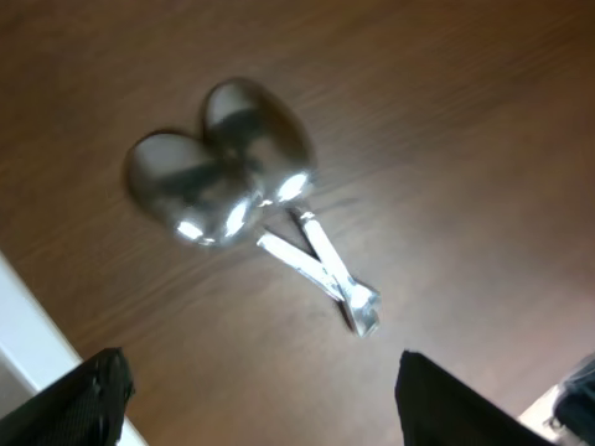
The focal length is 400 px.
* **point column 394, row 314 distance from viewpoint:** 30 cm
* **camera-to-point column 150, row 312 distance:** 20 cm
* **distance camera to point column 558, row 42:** 28 cm
